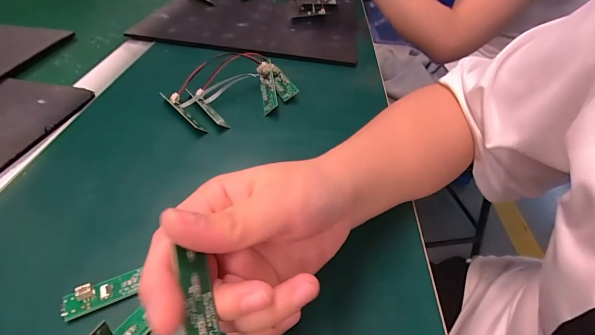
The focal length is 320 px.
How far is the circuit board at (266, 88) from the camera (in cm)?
38.3
